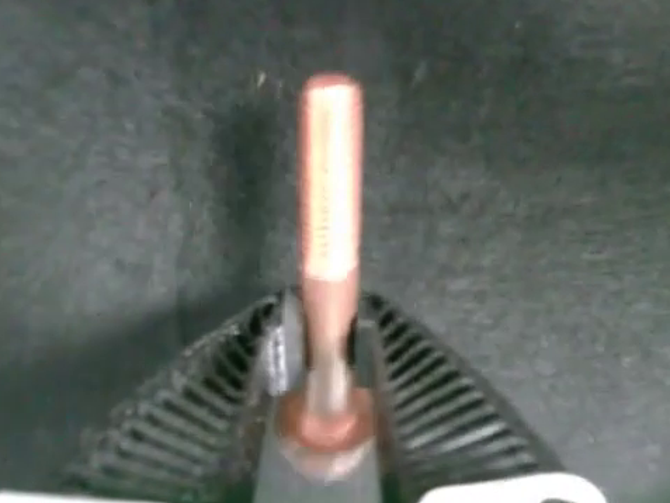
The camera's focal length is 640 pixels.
Judging from the image, how far is the spot at pixel (x=232, y=129) from the copper bolt seen at (x=332, y=177)?
=> 0.027 m
Out of the spot at pixel (x=232, y=129) and the spot at pixel (x=579, y=408), which one is the farther away?
=> the spot at pixel (x=579, y=408)
The copper bolt seen at (x=332, y=177) is how far from the camera?
=> 0.105 m
